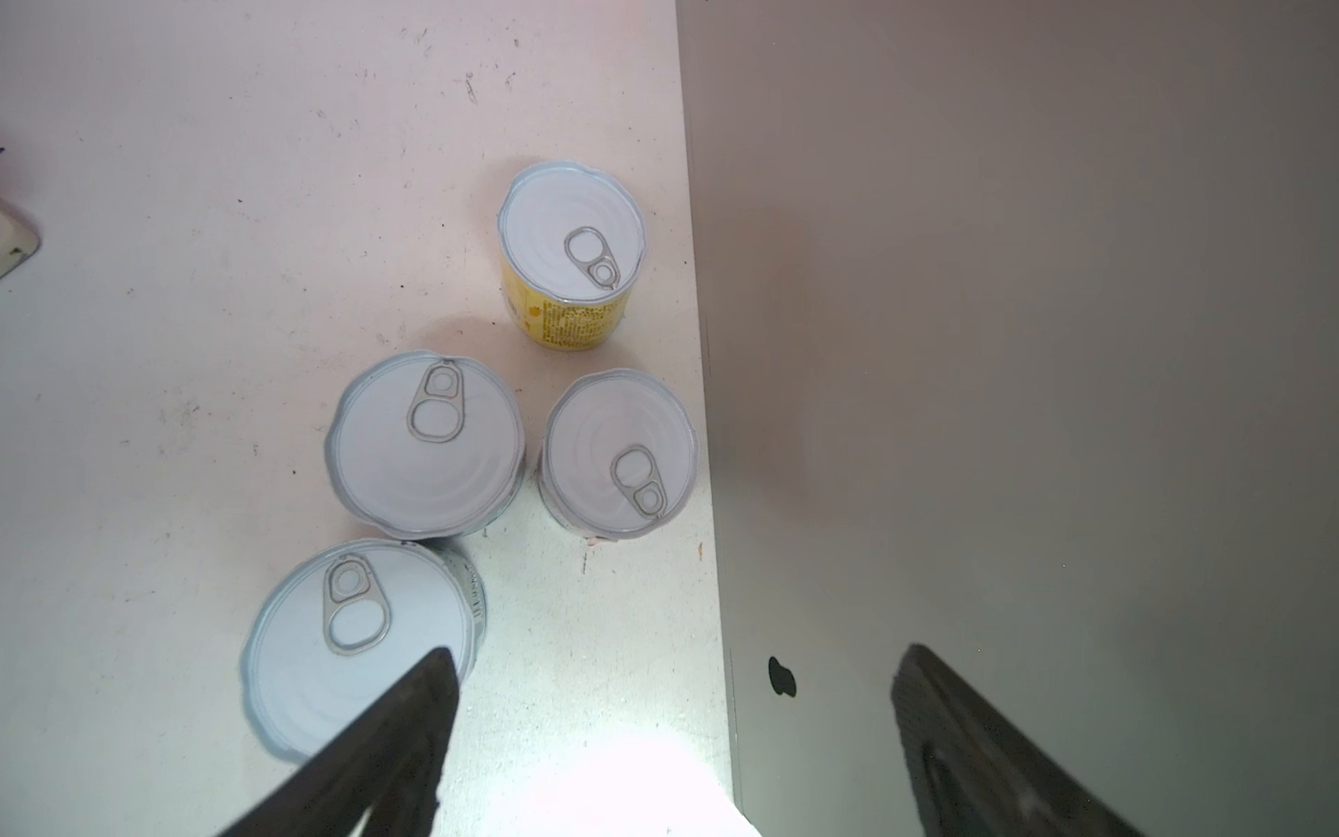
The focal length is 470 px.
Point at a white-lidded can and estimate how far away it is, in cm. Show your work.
Pixel: (621, 437)
Edge pixels: (611, 539), (627, 369)
Size in pixels = √((627 − 611)² + (539 − 369)²) = 171 px
Real size ≈ 7.5 cm
Depth = focal length × real size ÷ size in pixels = 470 × 7.5 ÷ 171 = 20.6 cm
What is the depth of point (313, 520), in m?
0.227
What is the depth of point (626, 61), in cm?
34.9
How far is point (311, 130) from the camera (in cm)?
26.8
